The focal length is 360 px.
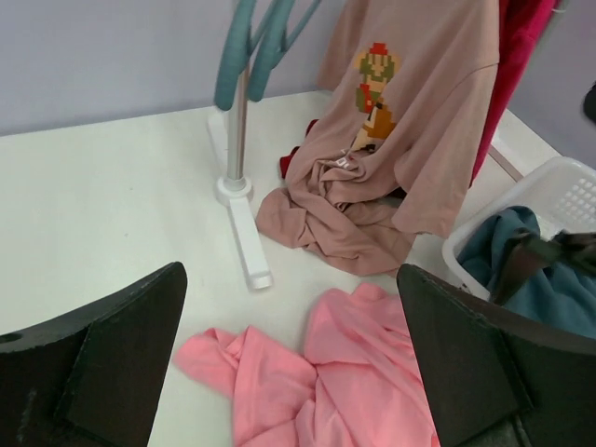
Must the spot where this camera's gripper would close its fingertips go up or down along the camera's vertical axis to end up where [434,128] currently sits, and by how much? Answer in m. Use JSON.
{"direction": "up", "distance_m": 0.120}

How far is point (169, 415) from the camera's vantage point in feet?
1.28

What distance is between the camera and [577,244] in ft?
0.81

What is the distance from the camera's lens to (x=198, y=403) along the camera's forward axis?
15.76 inches

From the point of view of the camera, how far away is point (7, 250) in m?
0.49

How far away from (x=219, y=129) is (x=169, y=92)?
0.13 meters

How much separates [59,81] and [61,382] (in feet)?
2.25

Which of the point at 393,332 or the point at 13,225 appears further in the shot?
the point at 13,225

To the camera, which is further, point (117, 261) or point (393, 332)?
point (117, 261)

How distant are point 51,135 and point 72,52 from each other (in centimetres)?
15.2

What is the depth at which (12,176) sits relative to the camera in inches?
22.35

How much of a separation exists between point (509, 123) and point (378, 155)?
0.54 meters

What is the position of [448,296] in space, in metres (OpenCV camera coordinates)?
(0.044, 0.021, 0.107)

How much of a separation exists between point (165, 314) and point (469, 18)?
343 mm

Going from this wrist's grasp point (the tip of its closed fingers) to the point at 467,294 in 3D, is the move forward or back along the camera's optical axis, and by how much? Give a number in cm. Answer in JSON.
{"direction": "back", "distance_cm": 4.1}

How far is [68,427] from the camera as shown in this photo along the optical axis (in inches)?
2.87

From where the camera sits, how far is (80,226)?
525 millimetres

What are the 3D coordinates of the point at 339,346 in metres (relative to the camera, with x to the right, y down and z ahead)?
(0.044, 0.131, 0.397)

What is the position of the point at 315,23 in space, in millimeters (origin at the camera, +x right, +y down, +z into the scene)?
(31, -392, 696)

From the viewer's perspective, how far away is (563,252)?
0.27 meters

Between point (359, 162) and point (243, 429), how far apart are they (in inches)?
13.97

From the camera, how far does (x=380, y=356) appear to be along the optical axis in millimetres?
377

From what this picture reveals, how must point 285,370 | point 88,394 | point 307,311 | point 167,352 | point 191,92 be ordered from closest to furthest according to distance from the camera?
1. point 88,394
2. point 167,352
3. point 285,370
4. point 307,311
5. point 191,92

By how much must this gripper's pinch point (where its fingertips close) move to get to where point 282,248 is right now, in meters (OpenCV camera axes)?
(-0.023, 0.012, 0.391)

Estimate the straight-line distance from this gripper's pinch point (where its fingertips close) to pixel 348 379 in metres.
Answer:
0.27

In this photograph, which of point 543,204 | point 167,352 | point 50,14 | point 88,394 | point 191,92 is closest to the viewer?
point 88,394

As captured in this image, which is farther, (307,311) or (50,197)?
(50,197)
